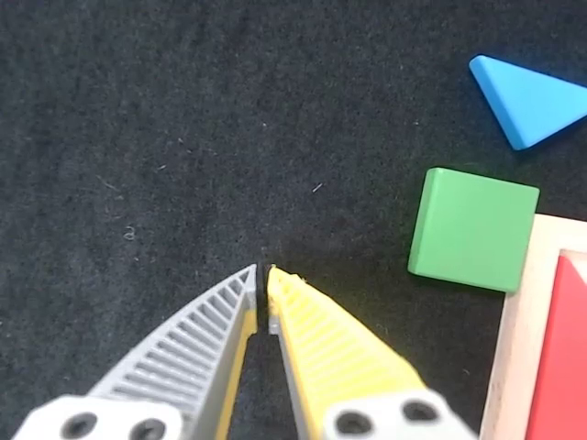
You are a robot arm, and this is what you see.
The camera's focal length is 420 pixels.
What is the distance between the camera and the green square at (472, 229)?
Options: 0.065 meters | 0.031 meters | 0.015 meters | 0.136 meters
0.136 meters
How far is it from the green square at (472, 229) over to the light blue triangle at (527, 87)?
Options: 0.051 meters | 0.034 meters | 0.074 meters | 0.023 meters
0.051 meters
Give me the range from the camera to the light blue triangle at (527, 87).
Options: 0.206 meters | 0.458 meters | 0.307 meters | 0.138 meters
0.138 meters
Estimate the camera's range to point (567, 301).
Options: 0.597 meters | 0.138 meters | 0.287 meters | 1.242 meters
0.138 meters
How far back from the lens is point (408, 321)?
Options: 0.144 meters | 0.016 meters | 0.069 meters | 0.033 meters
0.144 meters
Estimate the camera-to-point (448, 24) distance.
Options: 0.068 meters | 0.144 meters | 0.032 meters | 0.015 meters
0.144 meters
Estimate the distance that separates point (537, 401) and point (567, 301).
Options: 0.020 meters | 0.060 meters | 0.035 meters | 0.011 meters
0.035 meters
